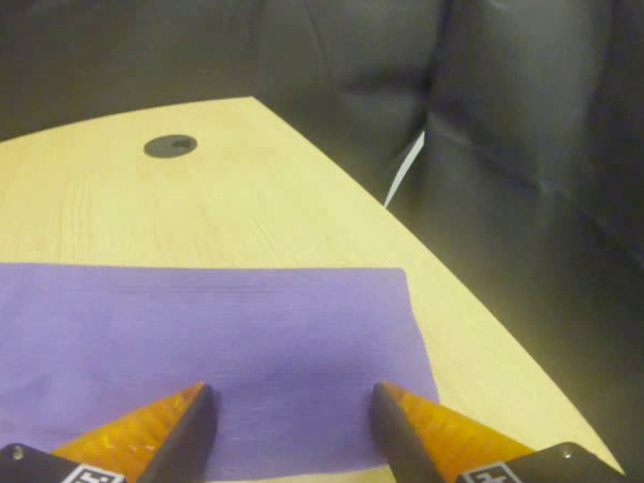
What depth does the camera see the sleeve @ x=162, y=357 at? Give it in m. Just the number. 0.144
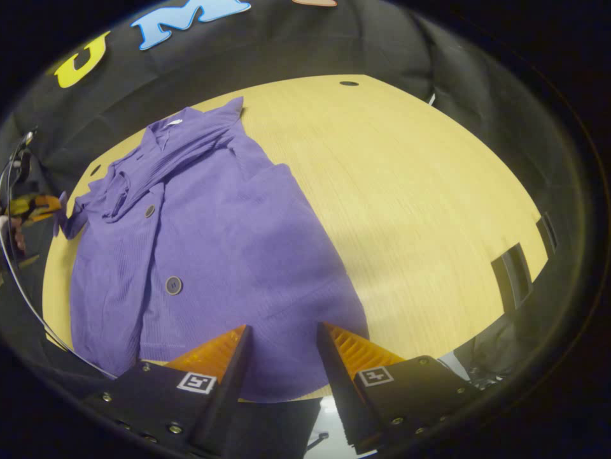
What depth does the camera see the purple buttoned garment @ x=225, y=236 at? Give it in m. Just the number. 0.190
